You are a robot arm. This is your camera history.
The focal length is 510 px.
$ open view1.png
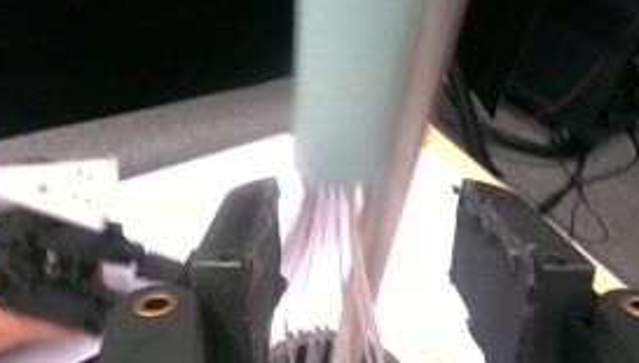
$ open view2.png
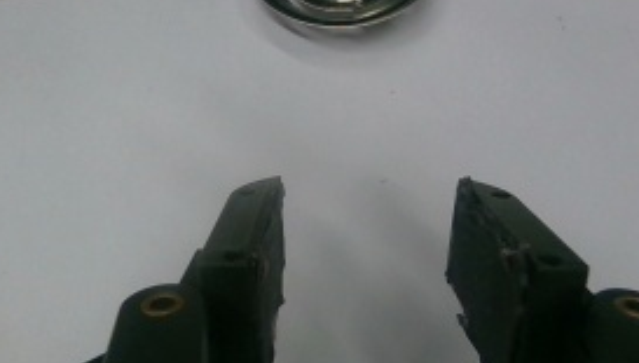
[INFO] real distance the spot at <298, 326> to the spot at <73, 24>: 156 millimetres
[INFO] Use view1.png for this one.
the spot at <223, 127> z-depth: 1458 millimetres
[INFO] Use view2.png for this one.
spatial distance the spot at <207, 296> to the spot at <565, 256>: 52 millimetres
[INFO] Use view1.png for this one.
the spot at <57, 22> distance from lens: 1124 millimetres
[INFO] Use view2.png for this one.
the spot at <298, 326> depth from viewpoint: 150 millimetres
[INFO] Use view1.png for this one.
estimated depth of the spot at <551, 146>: 1661 millimetres
